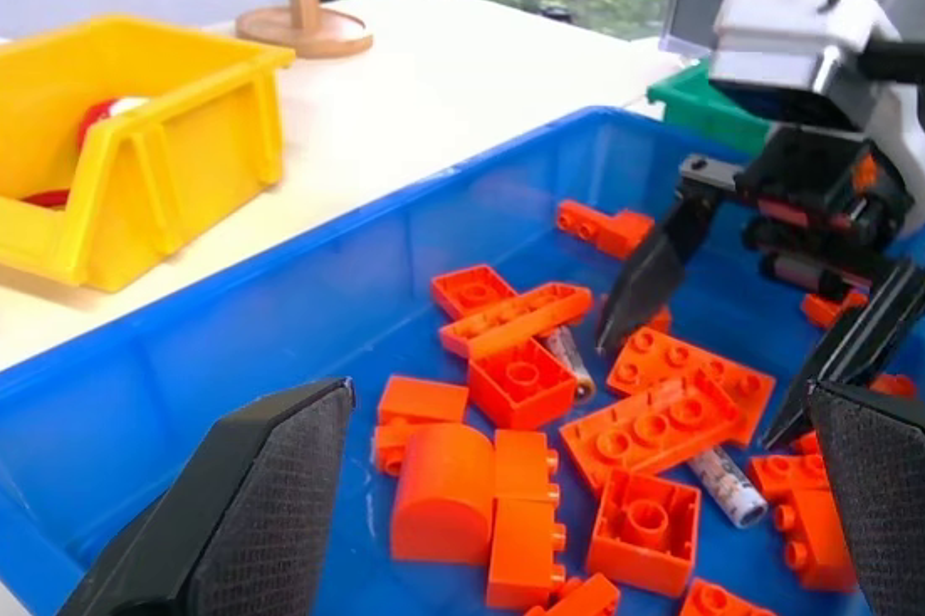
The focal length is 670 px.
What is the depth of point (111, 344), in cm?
18.5
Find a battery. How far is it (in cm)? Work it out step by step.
Location: (724, 480)
Edges: (702, 453), (757, 521)
Apparent size = √((757 - 702)² + (521 - 453)²) = 87 px
Actual size ≈ 2.9 cm
Distance = focal length × actual size / apparent size = 670 × 2.9 / 87 = 22.3 cm
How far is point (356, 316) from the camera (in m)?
0.266
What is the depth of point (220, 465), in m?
0.069
